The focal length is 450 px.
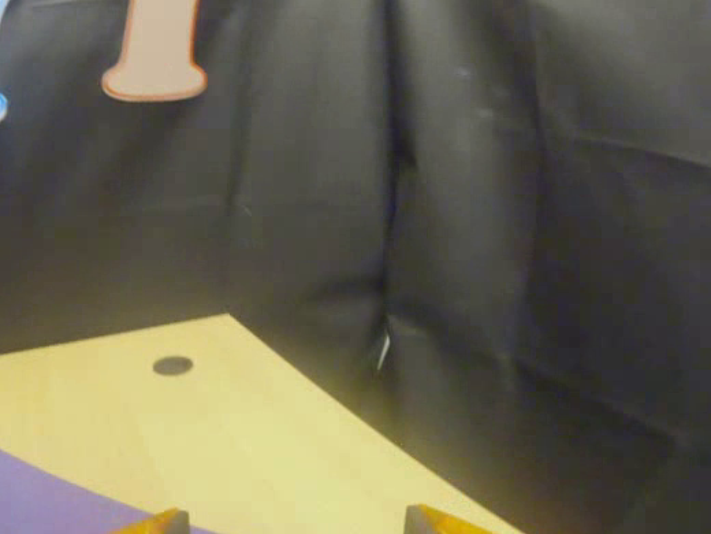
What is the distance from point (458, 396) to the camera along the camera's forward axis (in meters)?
0.651

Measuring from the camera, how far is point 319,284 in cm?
71.4

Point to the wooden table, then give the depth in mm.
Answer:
[188,423], 380 mm

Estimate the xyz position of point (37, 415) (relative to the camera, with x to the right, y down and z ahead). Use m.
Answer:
(-0.331, 0.167, 0.346)

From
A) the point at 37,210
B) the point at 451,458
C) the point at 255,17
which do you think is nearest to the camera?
the point at 37,210

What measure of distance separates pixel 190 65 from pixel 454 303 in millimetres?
557

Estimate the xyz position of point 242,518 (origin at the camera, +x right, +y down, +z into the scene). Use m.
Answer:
(-0.079, 0.207, 0.265)

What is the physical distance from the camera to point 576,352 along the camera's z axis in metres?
0.533

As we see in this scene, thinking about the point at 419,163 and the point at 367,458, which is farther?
the point at 419,163

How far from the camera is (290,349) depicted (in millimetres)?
726

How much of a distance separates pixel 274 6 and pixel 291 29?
2.30 inches

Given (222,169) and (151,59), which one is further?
(222,169)

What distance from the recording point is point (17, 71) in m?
0.390

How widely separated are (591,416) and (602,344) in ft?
0.376

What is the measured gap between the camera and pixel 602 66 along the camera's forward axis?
0.451m

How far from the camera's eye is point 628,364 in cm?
48.0

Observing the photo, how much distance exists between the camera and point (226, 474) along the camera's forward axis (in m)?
0.315

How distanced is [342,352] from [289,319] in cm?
11.7
